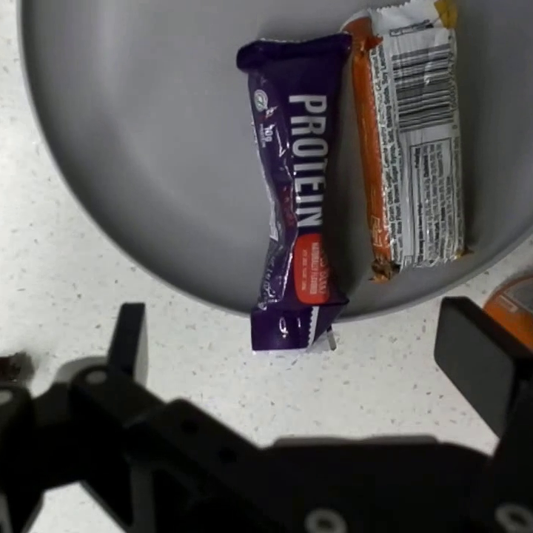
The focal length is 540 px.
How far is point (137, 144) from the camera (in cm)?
25.8
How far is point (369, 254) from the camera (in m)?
0.270
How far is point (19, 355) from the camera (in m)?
0.296
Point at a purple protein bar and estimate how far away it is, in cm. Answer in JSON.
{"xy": [295, 69], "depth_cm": 22.4}
